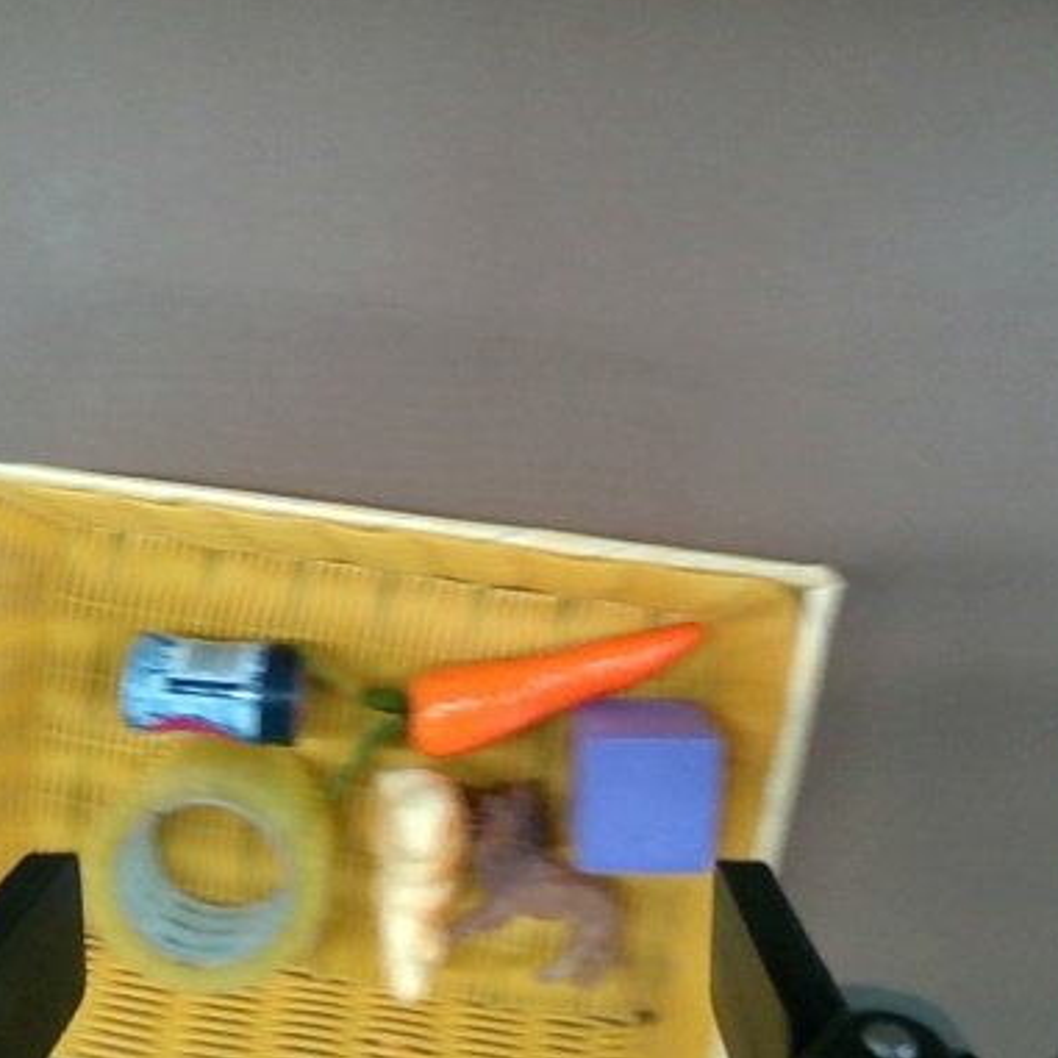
To get the toy carrot over to the yellow wicker basket at (x=48, y=565), would it have to go right or left in the image?
left
What horizontal direction, left or right, takes the toy carrot to the purple block at (x=648, y=753) in this picture?
right
is a 0.033 m opening between the fingers too small for the purple block at (x=648, y=753)?
yep
As seen in the frame, should the purple block at (x=648, y=753) be carried up or down to reach the yellow wicker basket at (x=48, y=565)?
up
